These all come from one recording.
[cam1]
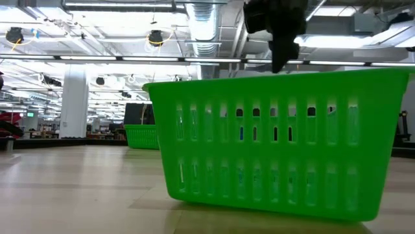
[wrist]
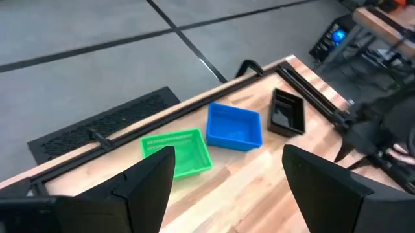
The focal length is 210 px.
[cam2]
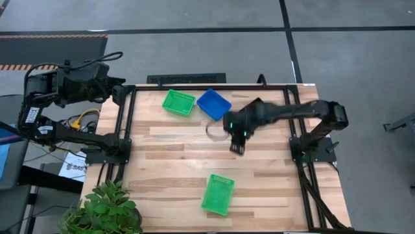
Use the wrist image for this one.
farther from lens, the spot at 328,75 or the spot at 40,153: The spot at 328,75
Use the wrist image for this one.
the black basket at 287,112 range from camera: 76.0cm
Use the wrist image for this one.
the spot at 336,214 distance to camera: 6.8cm
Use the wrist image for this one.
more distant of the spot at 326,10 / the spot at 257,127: The spot at 326,10
